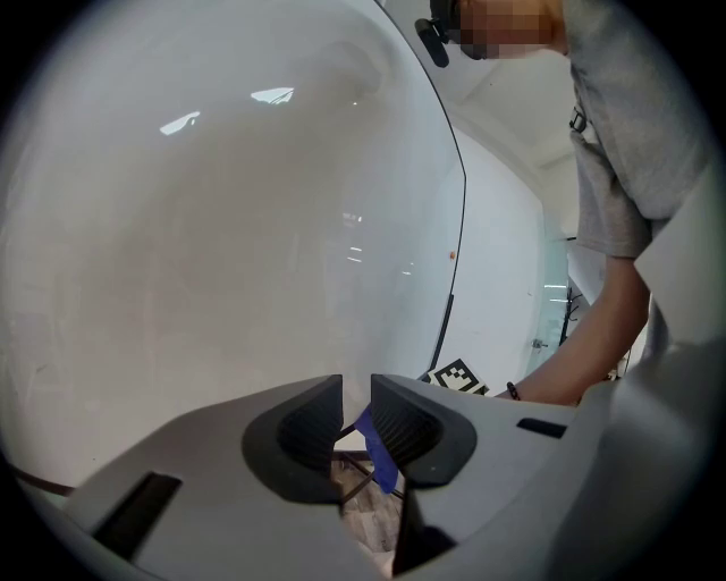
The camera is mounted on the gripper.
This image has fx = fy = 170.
Out of the surface at (477,351) and the surface at (428,360), which is closer in? -> Pretty sure it's the surface at (428,360).
what is distance of the surface at (286,382) to the camera -> It's about 5.9 inches away.
What is the depth value of the surface at (501,380)? -> Looks like 41.1 inches.
Checking: how far is the surface at (403,392) from my camera right now? -> Its depth is about 3.1 inches.
From where the camera sits, does the surface at (303,334) lie nearer than the surface at (488,328)? -> yes
Straight-line distance, the surface at (286,382) to the surface at (501,380)? -> Estimated: 63.7 inches.
